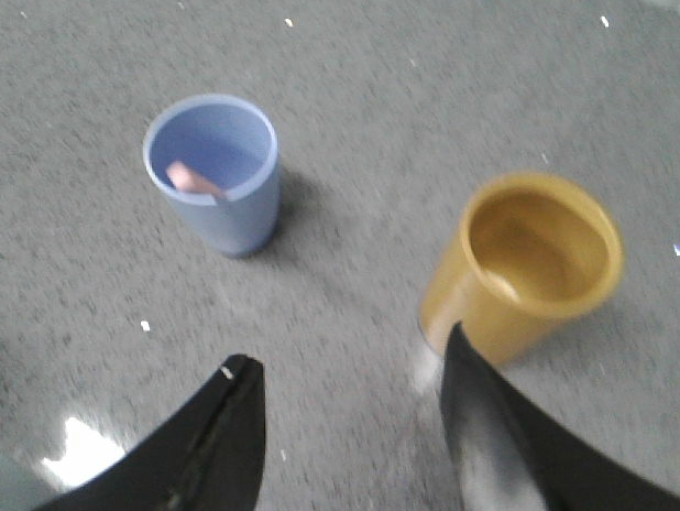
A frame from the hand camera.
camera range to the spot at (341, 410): 365 mm
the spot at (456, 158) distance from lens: 454 mm
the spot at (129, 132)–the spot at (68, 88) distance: 76 mm
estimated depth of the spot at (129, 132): 457 mm
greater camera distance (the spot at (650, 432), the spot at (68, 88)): the spot at (68, 88)
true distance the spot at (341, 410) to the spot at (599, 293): 182 mm
